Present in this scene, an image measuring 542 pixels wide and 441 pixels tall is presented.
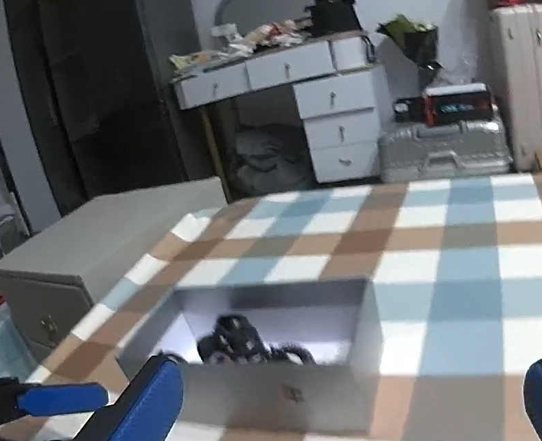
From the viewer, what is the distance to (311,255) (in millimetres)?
504

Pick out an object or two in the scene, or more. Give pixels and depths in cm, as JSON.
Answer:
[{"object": "box", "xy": [275, 396], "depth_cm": 25.0}, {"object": "white dresser", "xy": [337, 101], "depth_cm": 172.5}]

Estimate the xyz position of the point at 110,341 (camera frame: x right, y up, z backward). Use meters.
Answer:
(-0.187, -0.132, -0.442)

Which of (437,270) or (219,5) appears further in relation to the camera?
(219,5)

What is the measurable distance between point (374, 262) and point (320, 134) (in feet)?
4.736

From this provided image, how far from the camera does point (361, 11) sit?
1.928 meters

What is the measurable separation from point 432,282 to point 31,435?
418 mm

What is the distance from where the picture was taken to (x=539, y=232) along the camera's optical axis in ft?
1.296

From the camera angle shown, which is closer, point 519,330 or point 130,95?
point 519,330

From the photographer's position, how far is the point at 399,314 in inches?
13.65

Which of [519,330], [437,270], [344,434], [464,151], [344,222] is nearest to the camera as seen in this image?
[344,434]

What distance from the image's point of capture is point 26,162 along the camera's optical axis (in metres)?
2.753

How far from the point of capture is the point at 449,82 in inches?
62.02

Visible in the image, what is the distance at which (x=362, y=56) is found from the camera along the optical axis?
5.515 ft

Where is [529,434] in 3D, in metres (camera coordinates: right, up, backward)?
(0.148, -0.128, -0.192)

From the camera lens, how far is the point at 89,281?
0.545 metres

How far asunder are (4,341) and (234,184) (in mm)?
1543

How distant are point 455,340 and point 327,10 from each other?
1.664 m
